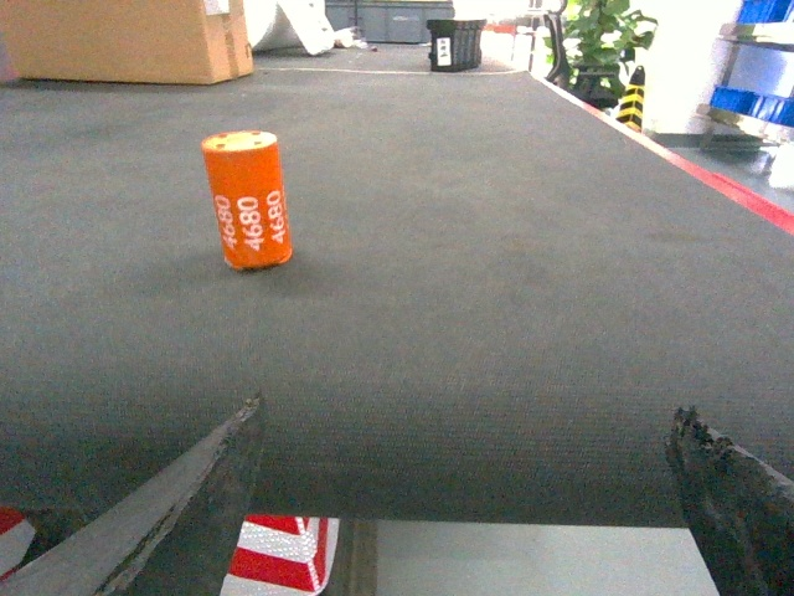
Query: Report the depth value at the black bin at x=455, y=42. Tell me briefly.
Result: The black bin at x=455, y=42 appears at a camera distance of 137.0cm.
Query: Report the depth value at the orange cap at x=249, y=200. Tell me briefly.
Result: The orange cap at x=249, y=200 appears at a camera distance of 30.0cm.
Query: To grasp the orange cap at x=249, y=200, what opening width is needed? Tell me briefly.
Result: Measured across, the orange cap at x=249, y=200 comes to 4.3cm.
